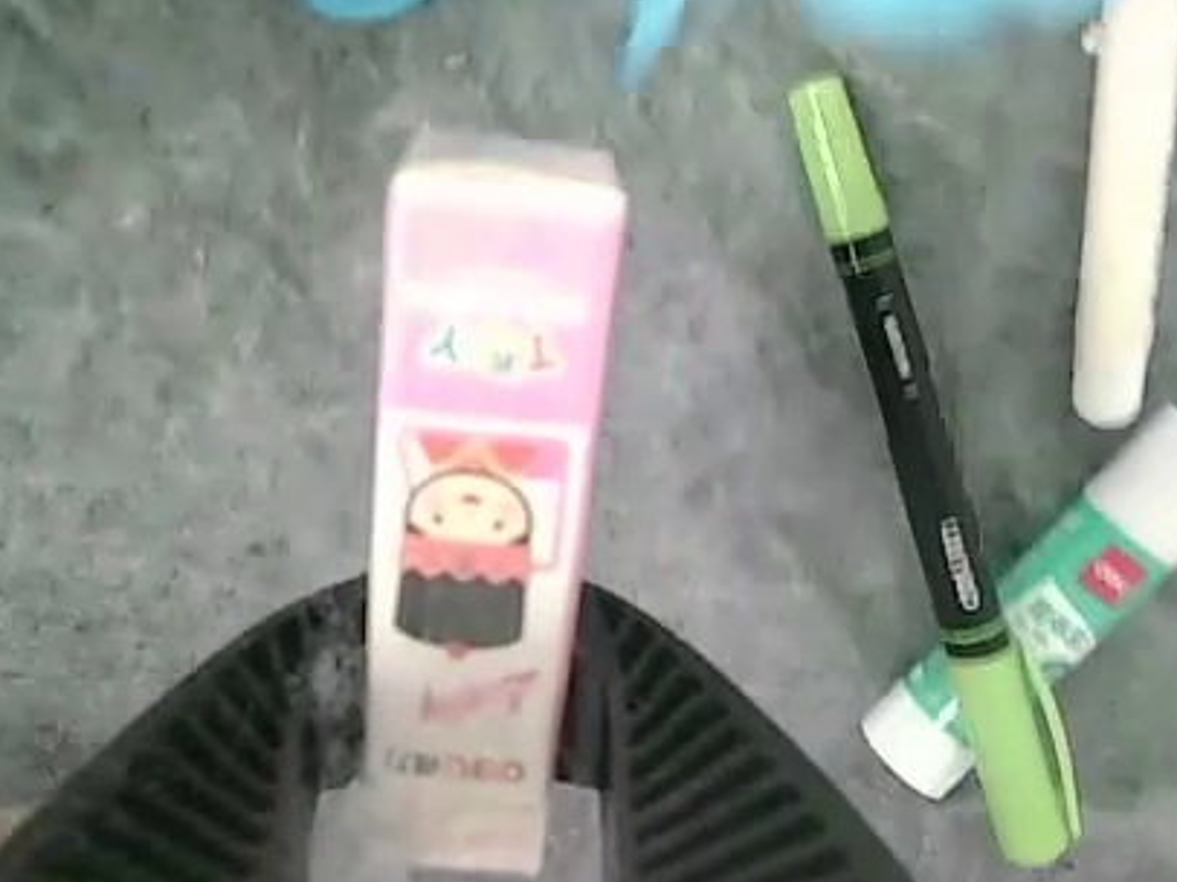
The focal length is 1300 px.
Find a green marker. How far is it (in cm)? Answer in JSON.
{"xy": [929, 477], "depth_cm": 21.9}
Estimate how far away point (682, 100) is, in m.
0.212
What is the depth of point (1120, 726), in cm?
25.6
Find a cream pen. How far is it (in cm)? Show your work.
Pixel: (1129, 187)
Endpoints: (1089, 178), (1170, 184)
Size in pixels = sqrt((1170 - 1089)^2 + (184 - 178)^2) = 81 px
Actual size: about 1.3 cm
Distance from the camera = focal length * actual size / size in pixels = 1300 * 1.3 / 81 = 20.9 cm
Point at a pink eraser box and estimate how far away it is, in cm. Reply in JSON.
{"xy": [491, 477], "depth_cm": 10.9}
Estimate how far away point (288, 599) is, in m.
0.241
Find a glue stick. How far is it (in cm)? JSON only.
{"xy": [1074, 587], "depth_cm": 22.9}
